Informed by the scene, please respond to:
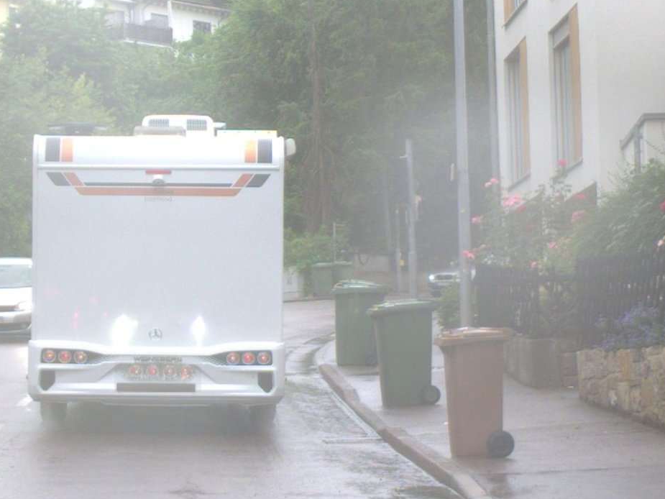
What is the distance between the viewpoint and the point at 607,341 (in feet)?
74.9

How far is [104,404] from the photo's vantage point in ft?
68.4

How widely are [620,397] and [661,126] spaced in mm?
10704

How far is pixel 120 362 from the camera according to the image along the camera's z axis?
2088cm

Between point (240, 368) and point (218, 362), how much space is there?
20 centimetres

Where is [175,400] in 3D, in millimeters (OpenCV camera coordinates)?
(-1333, 1273, 20877)

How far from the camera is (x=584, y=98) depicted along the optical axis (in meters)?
39.7

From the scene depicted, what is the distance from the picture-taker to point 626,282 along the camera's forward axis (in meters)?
21.7

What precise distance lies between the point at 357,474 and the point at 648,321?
379cm

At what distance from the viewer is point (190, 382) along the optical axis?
21.0 m

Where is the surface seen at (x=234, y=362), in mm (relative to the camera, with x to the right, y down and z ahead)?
(-831, 951, 20919)

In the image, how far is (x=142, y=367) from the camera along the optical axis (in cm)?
2083

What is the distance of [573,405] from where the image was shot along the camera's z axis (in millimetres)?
23303

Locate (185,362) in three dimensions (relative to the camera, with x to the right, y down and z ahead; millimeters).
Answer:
(-1244, 952, 20883)

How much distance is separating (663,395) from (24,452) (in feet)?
17.0

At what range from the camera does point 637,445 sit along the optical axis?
61.0 feet

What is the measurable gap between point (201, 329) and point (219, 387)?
0.51m
